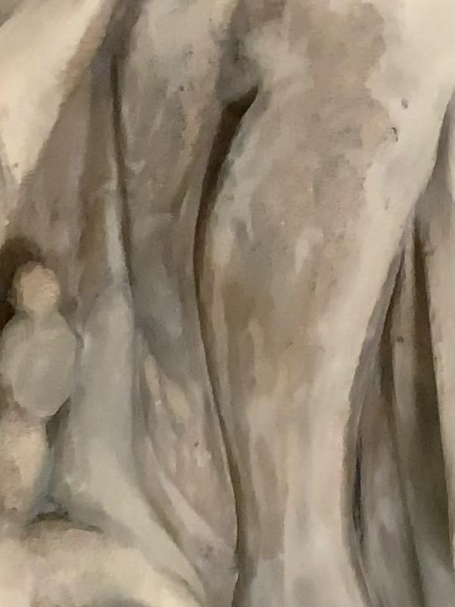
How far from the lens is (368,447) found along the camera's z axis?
1.71 metres

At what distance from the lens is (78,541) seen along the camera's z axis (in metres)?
1.52

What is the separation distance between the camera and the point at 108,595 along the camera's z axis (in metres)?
1.50

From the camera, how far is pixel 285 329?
150 centimetres

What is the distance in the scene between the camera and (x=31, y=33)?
142cm

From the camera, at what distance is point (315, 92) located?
4.64 ft

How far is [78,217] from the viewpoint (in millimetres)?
1586

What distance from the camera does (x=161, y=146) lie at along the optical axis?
149 cm
